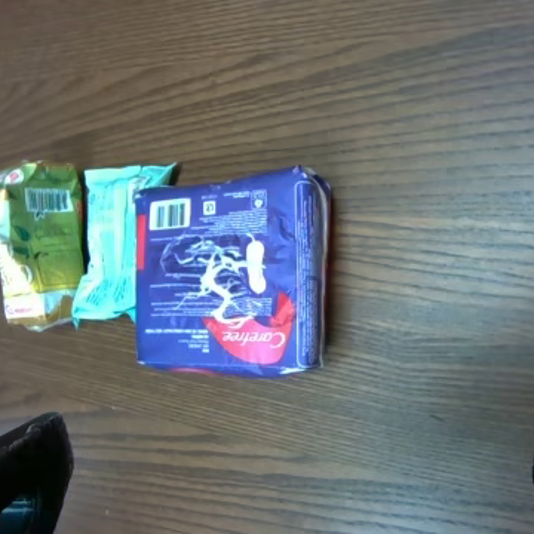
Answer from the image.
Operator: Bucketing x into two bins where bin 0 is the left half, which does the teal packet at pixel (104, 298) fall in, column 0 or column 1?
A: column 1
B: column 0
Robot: B: column 0
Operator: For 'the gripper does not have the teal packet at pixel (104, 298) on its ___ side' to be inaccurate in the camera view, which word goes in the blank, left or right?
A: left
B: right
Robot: A: left
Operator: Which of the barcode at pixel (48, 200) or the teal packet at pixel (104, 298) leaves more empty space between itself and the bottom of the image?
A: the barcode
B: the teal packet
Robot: A: the barcode
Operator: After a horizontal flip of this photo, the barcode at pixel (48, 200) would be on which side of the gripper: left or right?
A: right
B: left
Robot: A: right
